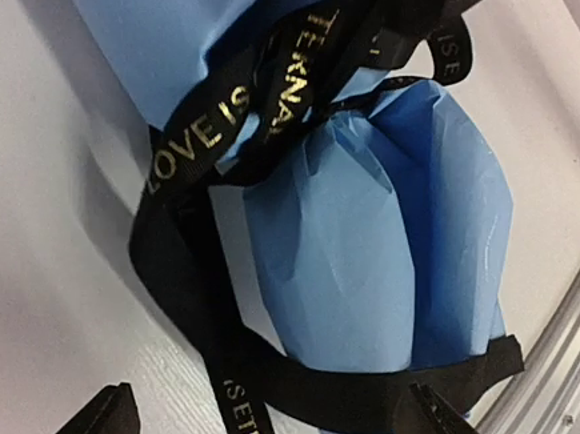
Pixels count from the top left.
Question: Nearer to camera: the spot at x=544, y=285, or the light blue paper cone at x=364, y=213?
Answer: The light blue paper cone at x=364, y=213.

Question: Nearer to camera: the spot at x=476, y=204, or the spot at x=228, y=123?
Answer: The spot at x=228, y=123.

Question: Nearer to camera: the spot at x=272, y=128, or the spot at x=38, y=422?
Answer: The spot at x=272, y=128.

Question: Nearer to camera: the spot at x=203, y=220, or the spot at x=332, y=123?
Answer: The spot at x=332, y=123.

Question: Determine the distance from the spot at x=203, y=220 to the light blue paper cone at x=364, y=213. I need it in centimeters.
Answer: 7.6 cm.

